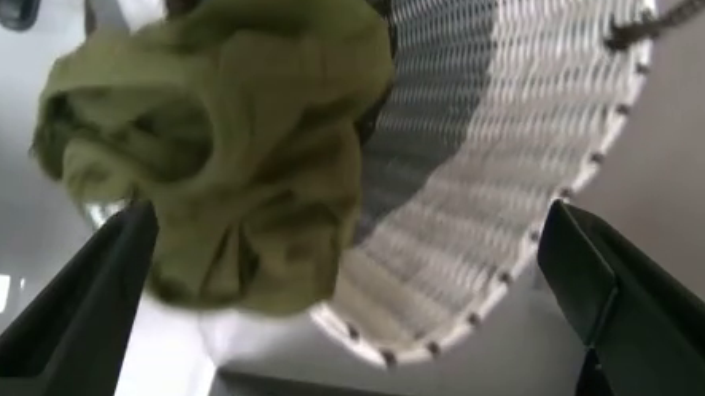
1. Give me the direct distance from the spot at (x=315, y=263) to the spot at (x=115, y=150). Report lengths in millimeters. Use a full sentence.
Going straight from the spot at (x=315, y=263) to the spot at (x=115, y=150) covers 98 millimeters.
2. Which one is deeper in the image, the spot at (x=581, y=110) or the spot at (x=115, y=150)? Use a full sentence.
Between the spot at (x=115, y=150) and the spot at (x=581, y=110), the more distant from the lens is the spot at (x=581, y=110).
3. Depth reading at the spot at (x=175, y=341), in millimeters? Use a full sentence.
The camera sees the spot at (x=175, y=341) at a depth of 688 millimeters.
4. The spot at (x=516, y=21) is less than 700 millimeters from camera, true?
Yes
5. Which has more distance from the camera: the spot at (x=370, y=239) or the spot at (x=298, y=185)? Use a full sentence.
Between the spot at (x=370, y=239) and the spot at (x=298, y=185), the one that lies farther from the camera is the spot at (x=370, y=239).
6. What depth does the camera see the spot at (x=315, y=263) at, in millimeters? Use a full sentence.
The distance between the lens and the spot at (x=315, y=263) is 225 millimeters.
